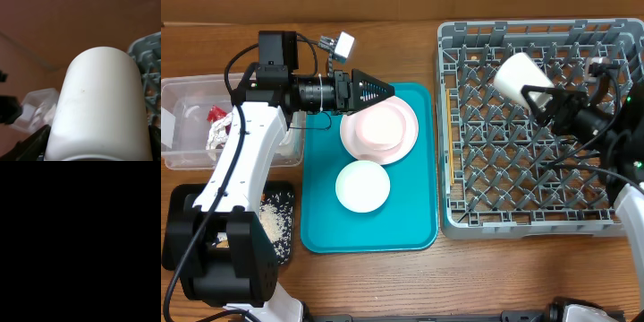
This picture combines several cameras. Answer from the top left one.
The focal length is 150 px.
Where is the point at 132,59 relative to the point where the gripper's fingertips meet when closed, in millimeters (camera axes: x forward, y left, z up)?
(16, -29, 51)

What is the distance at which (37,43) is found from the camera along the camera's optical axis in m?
0.819

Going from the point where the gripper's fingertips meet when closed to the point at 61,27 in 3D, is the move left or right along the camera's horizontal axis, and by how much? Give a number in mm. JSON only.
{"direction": "left", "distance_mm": 89}

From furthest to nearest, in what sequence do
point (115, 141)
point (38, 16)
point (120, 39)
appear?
point (38, 16) > point (120, 39) > point (115, 141)

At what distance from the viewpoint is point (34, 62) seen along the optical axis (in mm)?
1081

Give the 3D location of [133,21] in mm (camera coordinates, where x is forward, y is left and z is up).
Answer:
(415, -157, 176)

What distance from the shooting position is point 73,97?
87mm

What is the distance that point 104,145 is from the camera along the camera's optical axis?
6.5 centimetres

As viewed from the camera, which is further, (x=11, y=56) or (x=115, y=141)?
(x=11, y=56)

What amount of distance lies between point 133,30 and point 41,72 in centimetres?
80.5

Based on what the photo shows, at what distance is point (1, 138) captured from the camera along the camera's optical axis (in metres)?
0.957

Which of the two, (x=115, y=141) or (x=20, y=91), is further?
(x=20, y=91)

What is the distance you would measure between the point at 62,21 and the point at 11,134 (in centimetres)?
80.3

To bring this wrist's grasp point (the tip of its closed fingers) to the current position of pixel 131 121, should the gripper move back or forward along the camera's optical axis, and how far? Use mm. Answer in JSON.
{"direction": "back", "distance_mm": 20}

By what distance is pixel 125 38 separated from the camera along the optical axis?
1.598 ft

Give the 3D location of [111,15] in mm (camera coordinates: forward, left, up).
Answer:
(434, -94, 198)

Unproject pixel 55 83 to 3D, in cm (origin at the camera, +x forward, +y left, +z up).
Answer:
(92.7, 15.3, -2.1)

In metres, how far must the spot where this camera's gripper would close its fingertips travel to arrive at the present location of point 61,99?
0.033

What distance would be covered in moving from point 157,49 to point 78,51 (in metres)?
0.410

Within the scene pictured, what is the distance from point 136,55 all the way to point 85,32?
252mm

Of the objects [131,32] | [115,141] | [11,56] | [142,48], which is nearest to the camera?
[115,141]

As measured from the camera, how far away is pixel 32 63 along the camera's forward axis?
107.4 cm

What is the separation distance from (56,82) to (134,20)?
2.038ft

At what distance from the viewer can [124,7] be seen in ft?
1.276

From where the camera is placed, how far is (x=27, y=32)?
0.757m

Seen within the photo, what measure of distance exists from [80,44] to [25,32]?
31.3 centimetres

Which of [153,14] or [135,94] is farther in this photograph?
[153,14]
